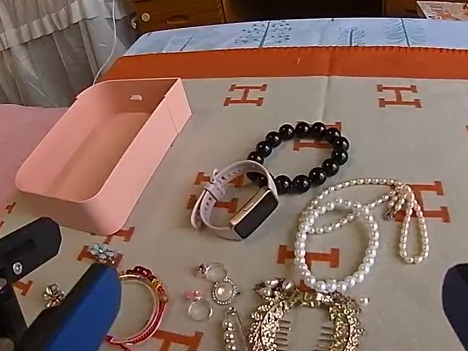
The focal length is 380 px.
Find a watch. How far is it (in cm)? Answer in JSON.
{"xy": [262, 204], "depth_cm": 28.9}
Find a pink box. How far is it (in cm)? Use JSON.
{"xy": [85, 176], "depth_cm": 36.8}
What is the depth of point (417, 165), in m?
0.325
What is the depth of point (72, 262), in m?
0.287
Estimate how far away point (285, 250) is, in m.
0.278
